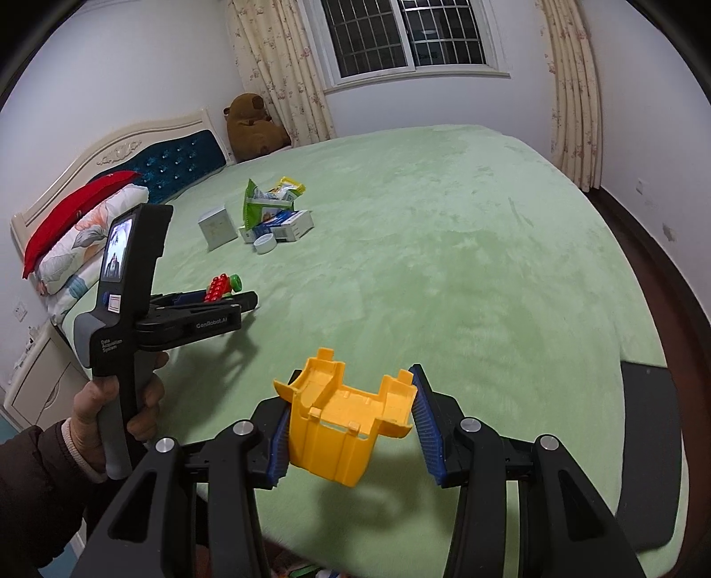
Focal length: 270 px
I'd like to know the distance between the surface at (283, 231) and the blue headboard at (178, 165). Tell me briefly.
181.0 centimeters or so.

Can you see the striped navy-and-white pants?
no

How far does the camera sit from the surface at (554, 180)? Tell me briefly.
The depth is 38.2 centimeters.

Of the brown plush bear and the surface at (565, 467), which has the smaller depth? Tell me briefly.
The surface at (565, 467), it seems.

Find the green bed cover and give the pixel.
(467, 249)

